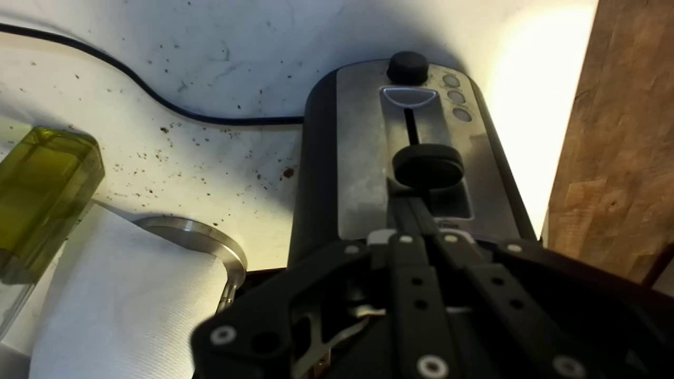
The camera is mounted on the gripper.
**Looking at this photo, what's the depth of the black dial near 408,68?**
264mm

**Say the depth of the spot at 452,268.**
112mm

